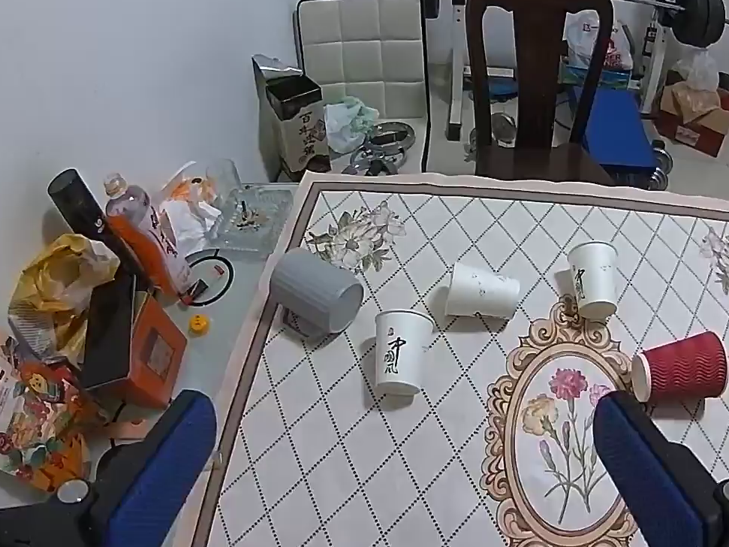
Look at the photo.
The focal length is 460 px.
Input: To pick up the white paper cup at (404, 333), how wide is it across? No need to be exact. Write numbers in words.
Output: six centimetres
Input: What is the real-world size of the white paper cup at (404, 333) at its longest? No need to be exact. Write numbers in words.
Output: ten centimetres
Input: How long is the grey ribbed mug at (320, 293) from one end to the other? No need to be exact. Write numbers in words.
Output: twelve centimetres
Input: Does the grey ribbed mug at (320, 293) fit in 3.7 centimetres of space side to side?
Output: nope
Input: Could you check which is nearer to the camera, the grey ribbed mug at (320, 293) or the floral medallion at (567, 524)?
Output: the floral medallion
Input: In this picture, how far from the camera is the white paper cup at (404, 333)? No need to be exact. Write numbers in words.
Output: fifty-four centimetres
